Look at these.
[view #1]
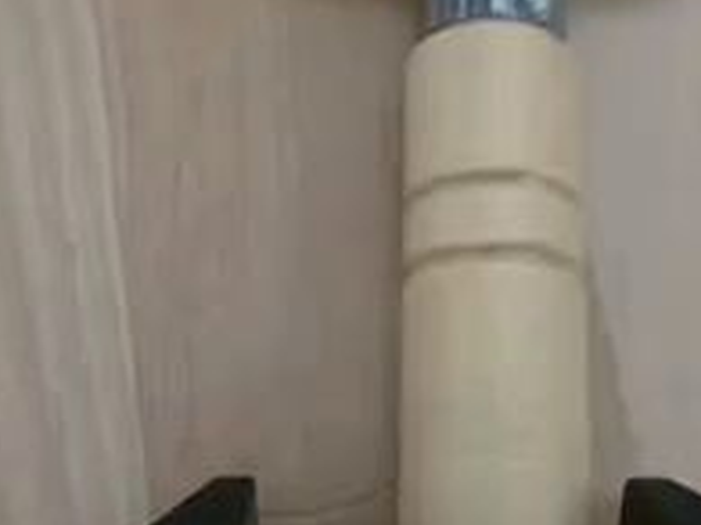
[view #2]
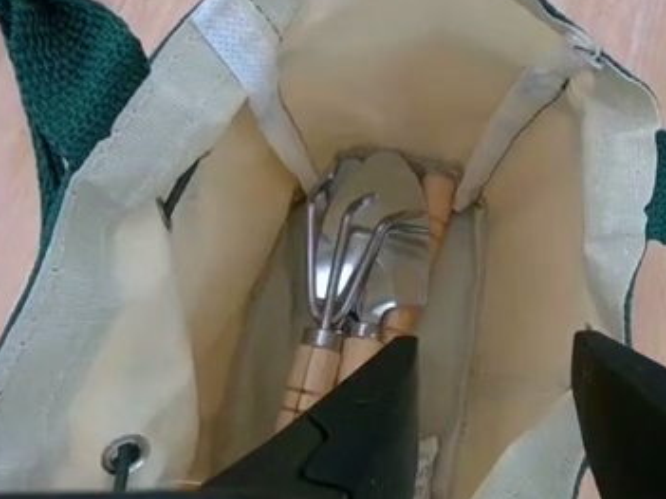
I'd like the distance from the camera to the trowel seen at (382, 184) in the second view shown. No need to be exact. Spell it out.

twenty-five centimetres

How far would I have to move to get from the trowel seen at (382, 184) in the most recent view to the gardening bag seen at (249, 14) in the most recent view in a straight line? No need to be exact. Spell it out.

twelve centimetres

